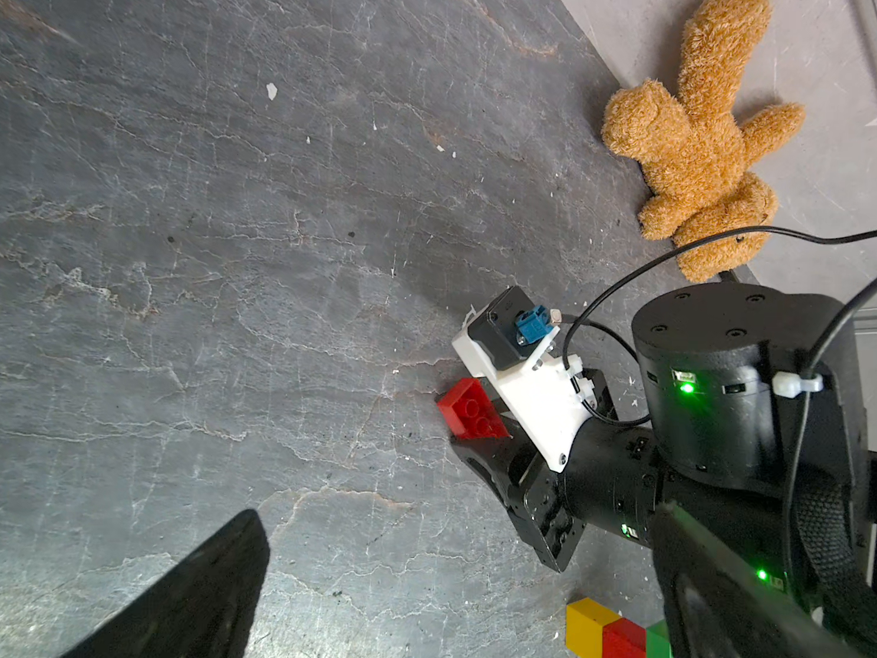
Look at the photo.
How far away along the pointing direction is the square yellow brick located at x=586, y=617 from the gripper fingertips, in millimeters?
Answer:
approximately 134 millimeters
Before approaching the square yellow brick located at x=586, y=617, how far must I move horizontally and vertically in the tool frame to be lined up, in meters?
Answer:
0.111 meters to the right / 0.294 meters down
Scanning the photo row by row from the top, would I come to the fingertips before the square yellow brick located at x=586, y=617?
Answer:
yes
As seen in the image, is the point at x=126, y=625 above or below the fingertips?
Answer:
below
